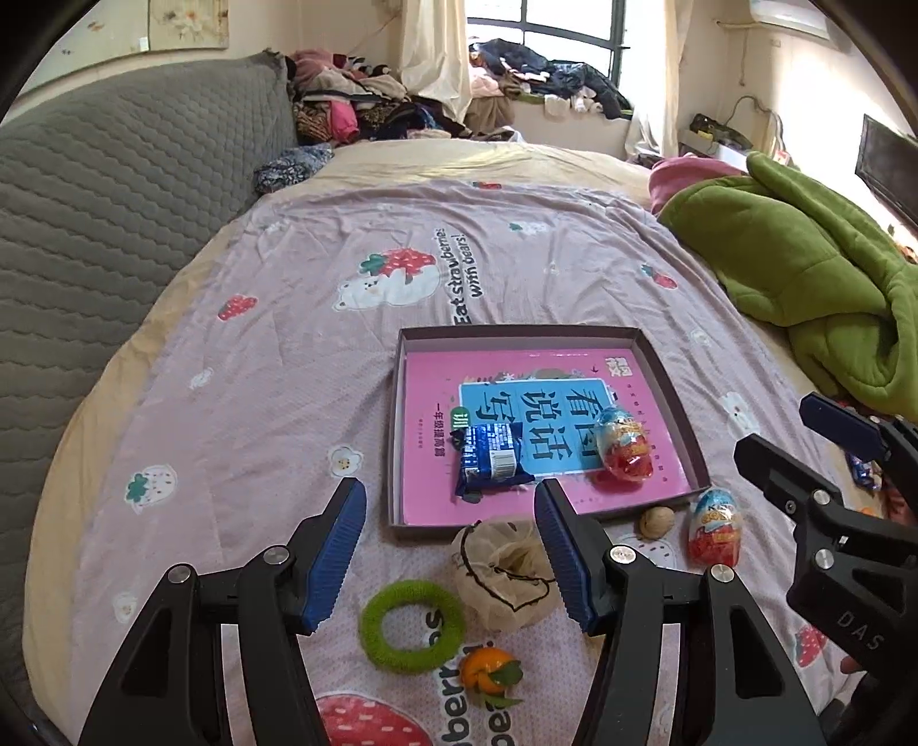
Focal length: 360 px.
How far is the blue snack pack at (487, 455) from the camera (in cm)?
31.6
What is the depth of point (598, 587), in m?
0.067
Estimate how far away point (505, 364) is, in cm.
39.7
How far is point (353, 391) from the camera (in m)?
0.367
